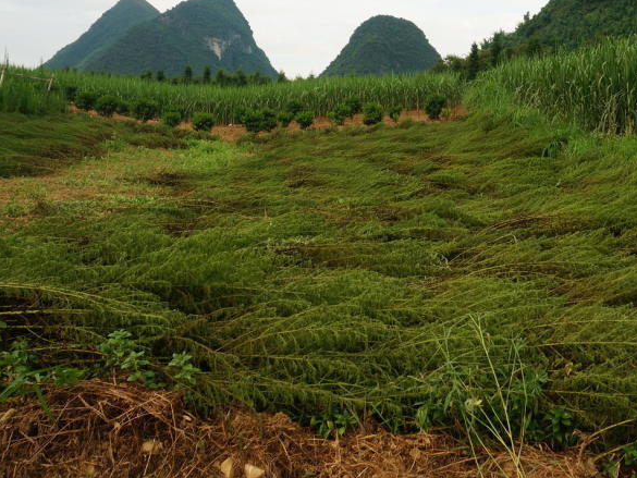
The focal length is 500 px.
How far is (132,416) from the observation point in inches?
63.8

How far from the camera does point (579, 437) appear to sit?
1360 millimetres

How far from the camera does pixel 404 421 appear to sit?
1.53 meters

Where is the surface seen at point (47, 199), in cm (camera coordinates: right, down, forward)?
(-229, -37, 476)

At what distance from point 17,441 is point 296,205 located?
2491 mm

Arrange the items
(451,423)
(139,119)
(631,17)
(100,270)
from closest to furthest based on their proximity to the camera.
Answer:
(451,423) → (100,270) → (139,119) → (631,17)

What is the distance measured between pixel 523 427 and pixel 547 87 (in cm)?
721

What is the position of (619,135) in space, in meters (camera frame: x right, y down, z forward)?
(3.72, -1.27, 5.53)

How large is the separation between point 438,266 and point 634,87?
184 inches

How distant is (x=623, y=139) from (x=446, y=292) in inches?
162

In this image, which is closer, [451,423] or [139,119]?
[451,423]

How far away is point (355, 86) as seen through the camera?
14.5 meters

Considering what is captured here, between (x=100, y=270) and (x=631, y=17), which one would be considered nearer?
(x=100, y=270)

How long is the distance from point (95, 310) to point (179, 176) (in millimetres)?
4328

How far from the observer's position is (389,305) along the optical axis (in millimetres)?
2021

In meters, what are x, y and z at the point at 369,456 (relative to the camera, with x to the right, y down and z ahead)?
(0.15, 0.60, 1.43)

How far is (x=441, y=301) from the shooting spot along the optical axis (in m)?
2.00

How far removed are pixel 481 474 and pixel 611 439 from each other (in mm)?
412

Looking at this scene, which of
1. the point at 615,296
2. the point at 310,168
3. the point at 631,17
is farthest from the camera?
the point at 631,17

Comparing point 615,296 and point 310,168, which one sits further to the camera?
point 310,168

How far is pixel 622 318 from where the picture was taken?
5.45 feet

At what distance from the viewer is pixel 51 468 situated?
62.5 inches

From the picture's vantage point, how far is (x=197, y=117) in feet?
44.6
